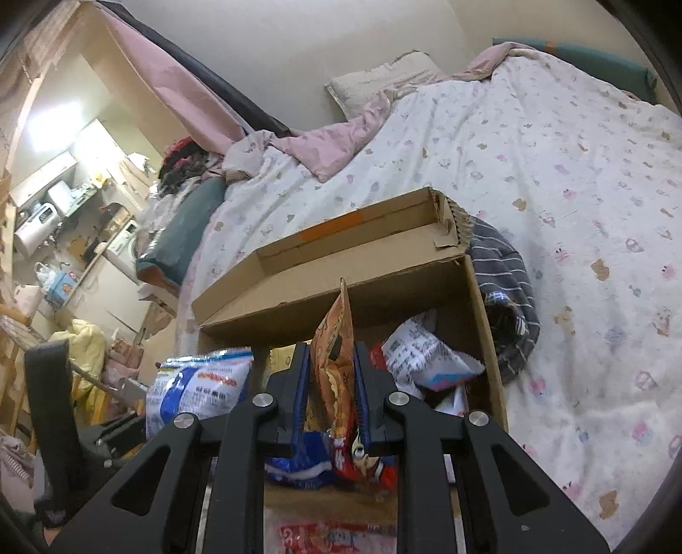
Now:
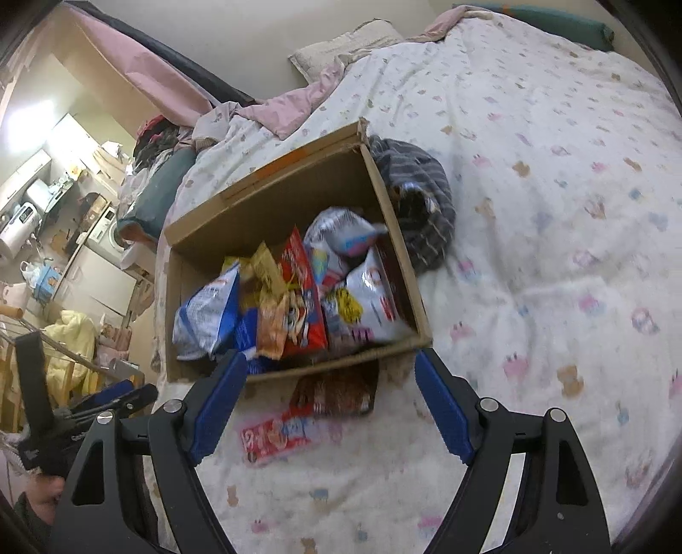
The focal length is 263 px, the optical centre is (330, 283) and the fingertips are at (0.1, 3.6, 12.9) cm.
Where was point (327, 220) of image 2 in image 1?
[416, 355]
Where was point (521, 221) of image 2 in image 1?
[597, 336]
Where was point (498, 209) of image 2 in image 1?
[577, 322]
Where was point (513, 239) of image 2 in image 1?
[587, 357]
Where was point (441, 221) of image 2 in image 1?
[528, 343]
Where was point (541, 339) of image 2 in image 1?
[595, 467]
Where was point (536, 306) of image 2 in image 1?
[595, 431]
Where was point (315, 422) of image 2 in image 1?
[366, 535]
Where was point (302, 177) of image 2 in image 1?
[383, 280]
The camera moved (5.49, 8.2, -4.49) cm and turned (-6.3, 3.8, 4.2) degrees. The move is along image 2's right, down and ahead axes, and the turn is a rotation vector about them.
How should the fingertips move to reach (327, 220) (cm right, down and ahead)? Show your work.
Same point in image 1: (416, 355)
Lens distortion: small
Without the rotation = (416, 355) rotated by (6.3, -3.8, -4.2) degrees = (399, 318)
Shift in y = 318 − 220 = 98 px
Pixels from centre = 318 − 283 = 35 px
Depth = (focal length × move down − pixels from centre × move ahead) ÷ shift = (263 × 8.2 − 35 × (-4.49)) ÷ 98 = (2156.6 − (-157.15)) ÷ 98 = 2313.75 ÷ 98 = 23.6 cm
Right of the camera = (x − centre x) × depth ÷ focal length = (327 − 330) × 23.6 ÷ 263 = -0.3 cm
Down from the camera = (y − centre y) × depth ÷ focal length = (220 − 283) × 23.6 ÷ 263 = -5.7 cm
From the fingertips = (right, down, depth) − fingertips = (-0.3, -5.7, 23.6) − (0.1, 3.6, 12.9) = (-0.4, -9.3, 10.7) cm
Is that point where the fingertips would close? no
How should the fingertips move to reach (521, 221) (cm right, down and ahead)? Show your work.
Same point in image 1: (597, 336)
Lens distortion: too large to triangulate
Depth by eye ≈ 21.7 cm
Right of the camera ≈ 20.2 cm
Down from the camera ≈ -6.5 cm
From the fingertips = (right, down, depth) − fingertips = (20.2, -6.5, 21.7) − (0.1, 3.6, 12.9) = (20.1, -10.1, 8.8) cm
Is that point where the fingertips would close? no
